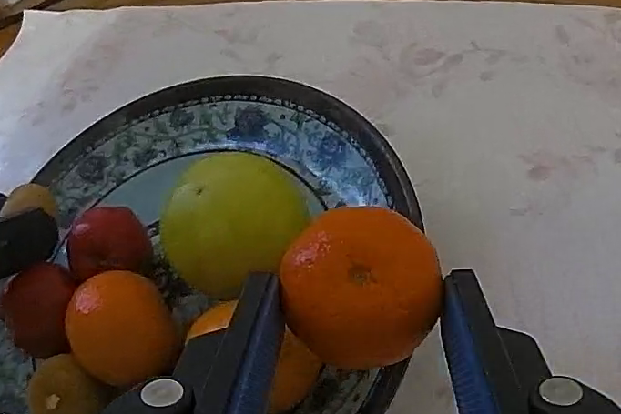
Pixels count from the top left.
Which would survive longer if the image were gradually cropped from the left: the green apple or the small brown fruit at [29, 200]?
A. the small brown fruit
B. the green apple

B

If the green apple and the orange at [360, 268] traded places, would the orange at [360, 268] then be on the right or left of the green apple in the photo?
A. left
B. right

A

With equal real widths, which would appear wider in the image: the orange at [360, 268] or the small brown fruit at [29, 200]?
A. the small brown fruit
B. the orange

B

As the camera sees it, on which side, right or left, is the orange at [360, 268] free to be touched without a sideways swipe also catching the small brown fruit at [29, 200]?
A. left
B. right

B

